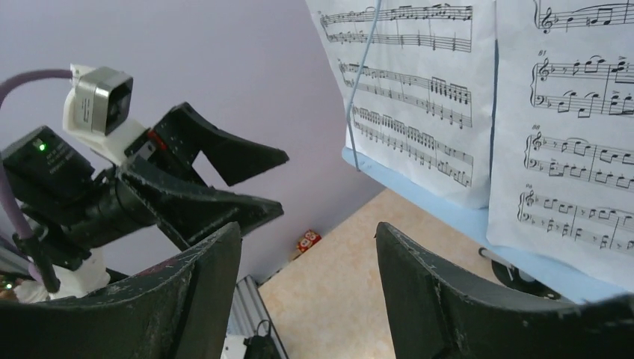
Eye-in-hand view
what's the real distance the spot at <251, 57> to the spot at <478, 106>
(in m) About 0.579 m
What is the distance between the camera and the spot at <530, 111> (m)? About 0.186 m
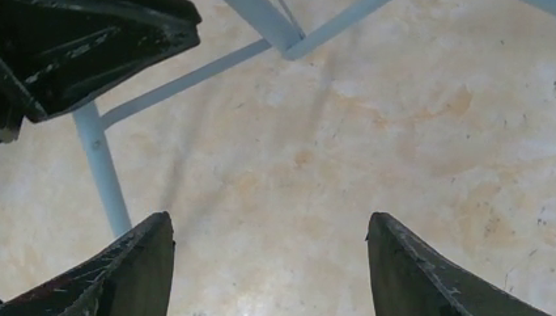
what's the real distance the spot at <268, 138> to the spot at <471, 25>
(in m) About 0.161 m
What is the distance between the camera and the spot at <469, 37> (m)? About 0.368 m
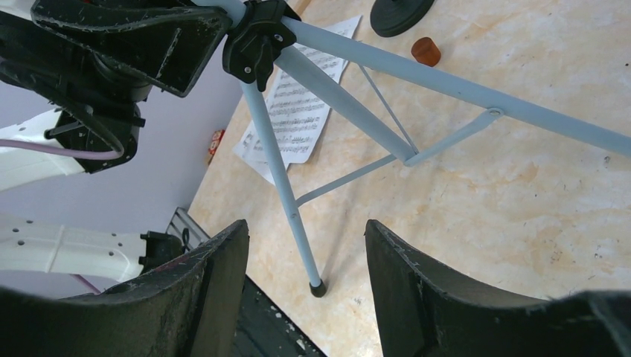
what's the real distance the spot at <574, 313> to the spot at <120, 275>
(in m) About 0.567 m
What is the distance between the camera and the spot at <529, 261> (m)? About 0.284 m
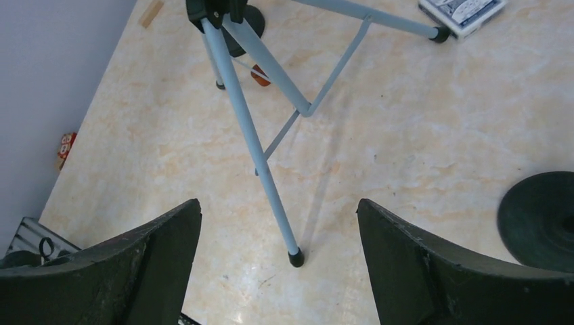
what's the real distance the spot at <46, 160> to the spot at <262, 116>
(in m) About 0.621 m
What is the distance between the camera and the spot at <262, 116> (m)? About 0.498 m
